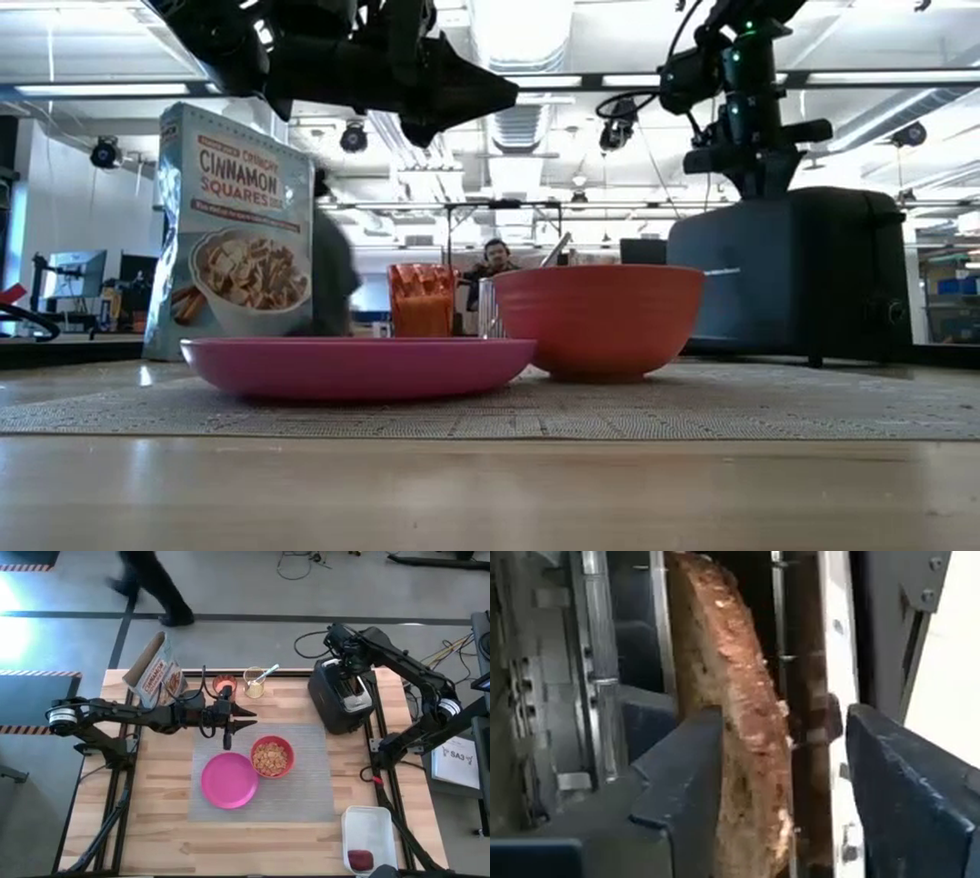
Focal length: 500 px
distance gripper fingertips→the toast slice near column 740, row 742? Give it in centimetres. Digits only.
1.3

